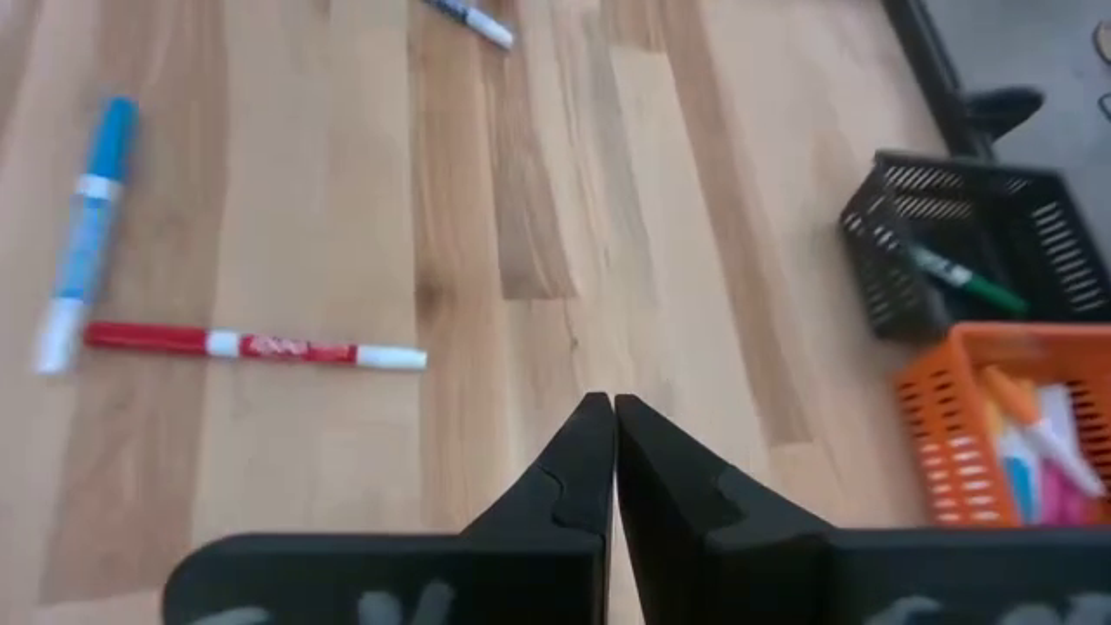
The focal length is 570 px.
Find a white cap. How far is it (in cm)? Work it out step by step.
Location: (59, 337)
Edge pixels: (50, 374), (69, 298)
Apparent span = sqrt((69 - 50)**2 + (374 - 298)**2) = 78 px
Actual span ~ 3.1 cm
Depth = focal length * actual span / apparent span = 570 * 3.1 / 78 = 22.7 cm
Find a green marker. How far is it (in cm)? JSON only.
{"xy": [955, 275], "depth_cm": 36.4}
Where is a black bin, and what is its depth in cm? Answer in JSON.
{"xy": [990, 214], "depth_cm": 39.2}
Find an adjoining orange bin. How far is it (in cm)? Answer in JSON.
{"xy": [1059, 355], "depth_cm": 33.1}
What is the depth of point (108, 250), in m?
0.245
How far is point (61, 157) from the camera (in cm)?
25.4
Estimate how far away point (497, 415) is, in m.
0.264
